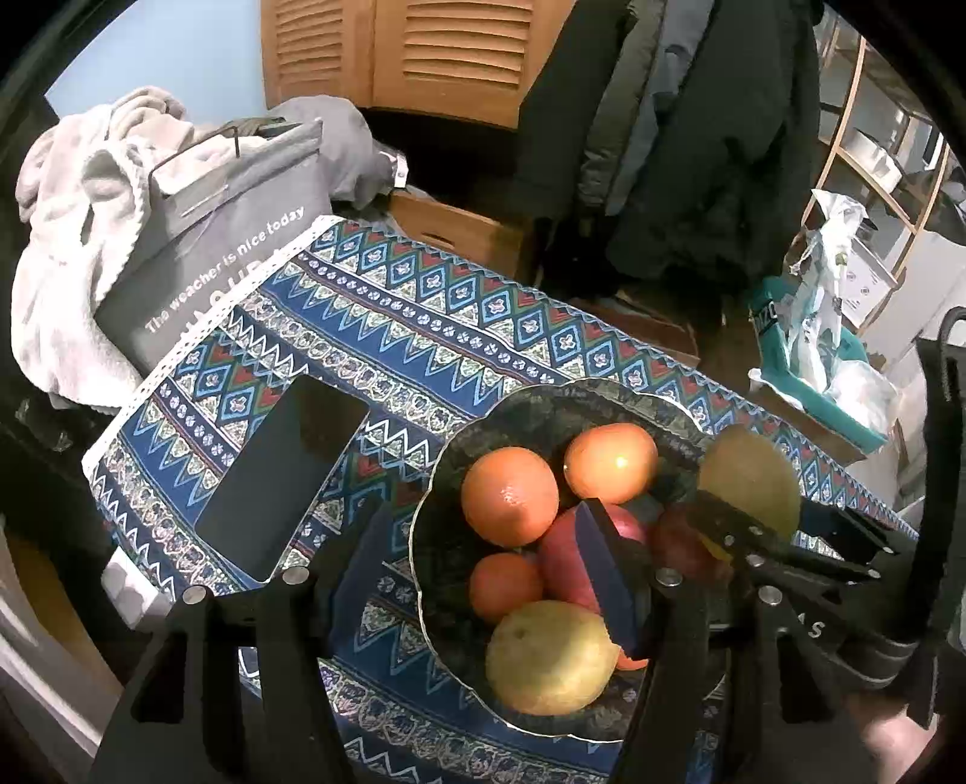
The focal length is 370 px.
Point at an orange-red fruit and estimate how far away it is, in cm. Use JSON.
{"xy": [508, 494], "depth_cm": 20.7}
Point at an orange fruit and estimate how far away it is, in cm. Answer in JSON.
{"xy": [611, 461], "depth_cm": 22.4}
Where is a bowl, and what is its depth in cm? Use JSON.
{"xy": [541, 420], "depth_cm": 26.6}
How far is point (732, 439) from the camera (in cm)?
15.4
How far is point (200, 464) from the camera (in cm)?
23.0
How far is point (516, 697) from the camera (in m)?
0.138
